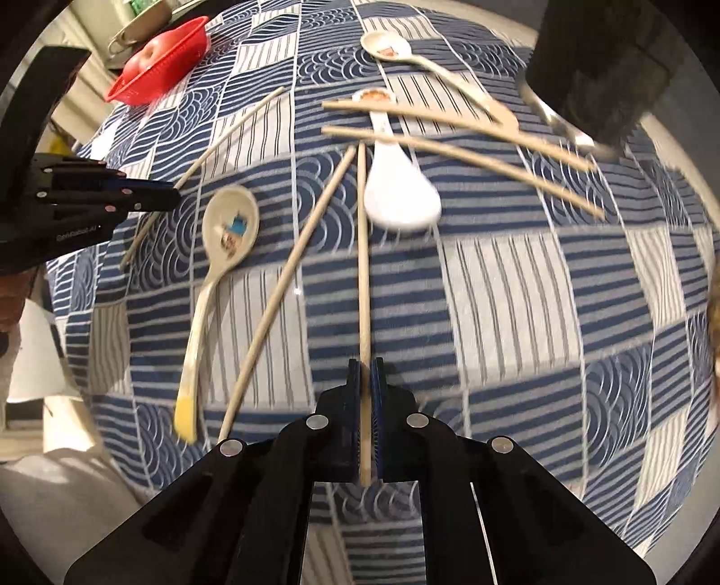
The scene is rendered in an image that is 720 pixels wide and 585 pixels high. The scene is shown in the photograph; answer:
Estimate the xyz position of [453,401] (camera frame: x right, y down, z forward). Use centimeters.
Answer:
(4.5, 4.9, 12.1)

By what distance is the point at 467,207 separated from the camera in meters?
0.137

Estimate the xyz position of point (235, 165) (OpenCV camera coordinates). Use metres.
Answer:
(-0.086, -0.093, 0.163)

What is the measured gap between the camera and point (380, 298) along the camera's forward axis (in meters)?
0.134

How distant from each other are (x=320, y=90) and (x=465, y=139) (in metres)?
0.116

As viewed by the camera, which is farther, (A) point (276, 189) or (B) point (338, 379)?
(A) point (276, 189)

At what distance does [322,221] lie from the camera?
14.6 centimetres

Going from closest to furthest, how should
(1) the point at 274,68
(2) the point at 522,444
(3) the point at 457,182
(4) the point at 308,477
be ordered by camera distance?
(4) the point at 308,477
(2) the point at 522,444
(3) the point at 457,182
(1) the point at 274,68

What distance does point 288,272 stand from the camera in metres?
0.140

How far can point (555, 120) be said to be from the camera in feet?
0.439

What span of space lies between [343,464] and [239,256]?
0.394 feet

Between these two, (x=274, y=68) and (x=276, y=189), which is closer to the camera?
(x=276, y=189)

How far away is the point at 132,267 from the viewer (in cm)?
16.3

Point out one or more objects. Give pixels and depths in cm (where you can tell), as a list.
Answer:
- dark cylindrical holder [598,67]
- cream picture spoon [227,234]: 15.0 cm
- glossy white ceramic spoon [400,193]: 12.0 cm

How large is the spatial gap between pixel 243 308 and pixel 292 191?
2.89 inches

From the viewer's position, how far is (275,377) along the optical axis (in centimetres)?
13.4

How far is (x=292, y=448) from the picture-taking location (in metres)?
0.068

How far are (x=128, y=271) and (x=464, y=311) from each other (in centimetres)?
23.8
